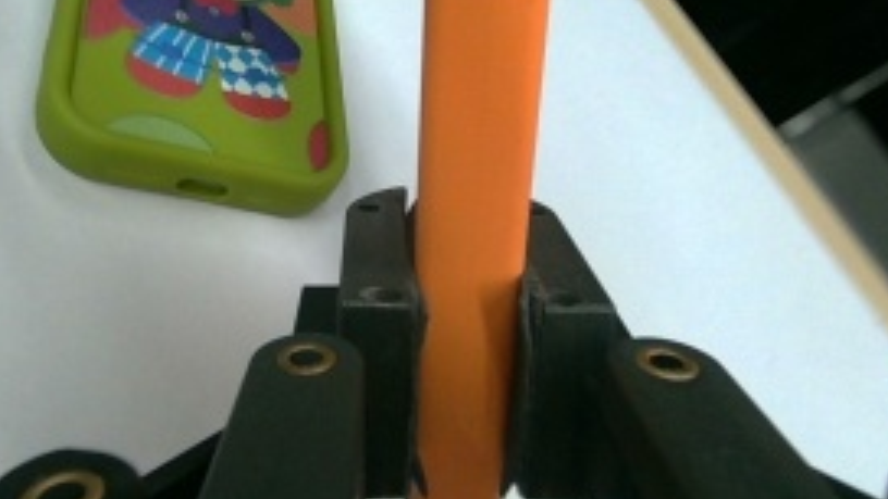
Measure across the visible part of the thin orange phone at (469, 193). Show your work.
Actual size ≈ 1.2 cm
Edges: (419, 191), (530, 197)
Apparent size = sqrt((530 - 419)^2 + (197 - 191)^2) = 111 px
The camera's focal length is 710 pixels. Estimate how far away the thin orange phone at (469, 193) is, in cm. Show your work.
Distance from the camera = focal length * actual size / apparent size = 710 * 1.2 / 111 = 7.7 cm
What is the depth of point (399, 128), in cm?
22.3
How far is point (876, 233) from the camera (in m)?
1.483
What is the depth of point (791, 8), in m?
1.287
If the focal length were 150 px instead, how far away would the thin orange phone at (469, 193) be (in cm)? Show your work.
Distance from the camera = focal length * actual size / apparent size = 150 * 1.2 / 111 = 1.6 cm
